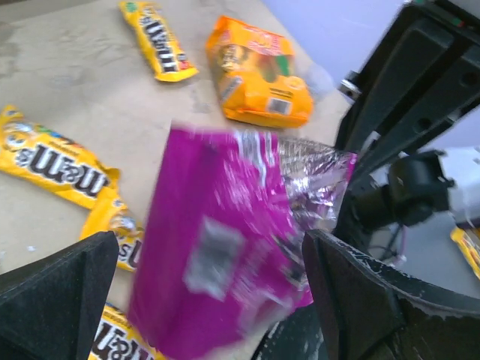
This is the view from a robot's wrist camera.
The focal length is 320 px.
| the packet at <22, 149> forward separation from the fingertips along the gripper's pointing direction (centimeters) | 13 |
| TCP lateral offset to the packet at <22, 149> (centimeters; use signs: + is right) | -17 |
